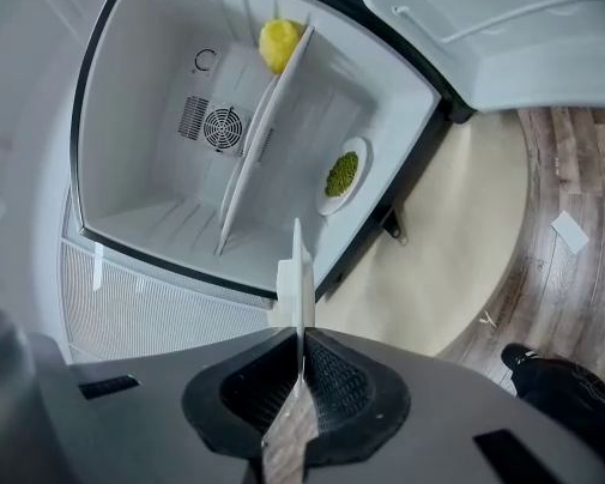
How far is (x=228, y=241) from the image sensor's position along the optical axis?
0.334m

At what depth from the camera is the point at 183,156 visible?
34.0cm

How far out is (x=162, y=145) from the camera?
308 millimetres

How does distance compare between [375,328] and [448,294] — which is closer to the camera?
[448,294]

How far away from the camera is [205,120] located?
1.003 feet

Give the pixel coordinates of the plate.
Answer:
(301, 268)

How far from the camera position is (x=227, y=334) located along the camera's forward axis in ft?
4.370

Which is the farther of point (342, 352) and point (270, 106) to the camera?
point (270, 106)

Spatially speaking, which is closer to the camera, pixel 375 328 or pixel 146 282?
pixel 375 328

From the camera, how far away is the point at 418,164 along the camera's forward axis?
237 mm

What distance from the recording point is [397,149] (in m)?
0.214

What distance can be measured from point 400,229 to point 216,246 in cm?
30.7

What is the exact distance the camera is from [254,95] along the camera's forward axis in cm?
29.5

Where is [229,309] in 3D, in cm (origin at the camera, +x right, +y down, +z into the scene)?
(-56.6, 52.6, 129.9)

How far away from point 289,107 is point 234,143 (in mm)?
137

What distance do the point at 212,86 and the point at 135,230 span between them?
1.017 feet

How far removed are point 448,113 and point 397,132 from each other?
7.8 cm

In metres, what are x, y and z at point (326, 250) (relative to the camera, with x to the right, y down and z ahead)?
(0.041, 0.015, 0.309)
